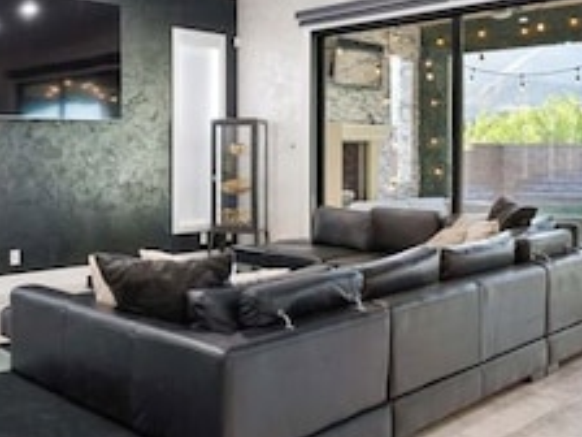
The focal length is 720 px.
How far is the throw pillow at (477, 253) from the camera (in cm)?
352.6
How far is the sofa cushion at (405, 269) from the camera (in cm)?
308.7
